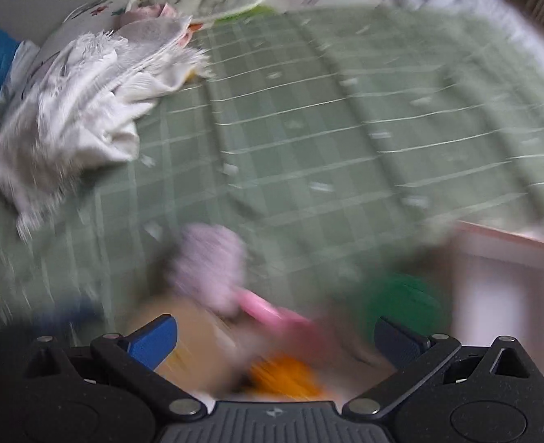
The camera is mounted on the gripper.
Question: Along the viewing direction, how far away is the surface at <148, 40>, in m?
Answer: 0.448 m

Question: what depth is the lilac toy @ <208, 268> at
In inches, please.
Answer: 11.5 in

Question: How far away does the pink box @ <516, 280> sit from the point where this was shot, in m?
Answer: 0.289 m

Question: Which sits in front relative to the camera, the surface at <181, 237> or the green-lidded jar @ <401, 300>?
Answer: The green-lidded jar @ <401, 300>

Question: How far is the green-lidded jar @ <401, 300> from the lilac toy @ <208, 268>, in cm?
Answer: 18.1 cm

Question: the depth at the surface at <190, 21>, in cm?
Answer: 50.4 cm

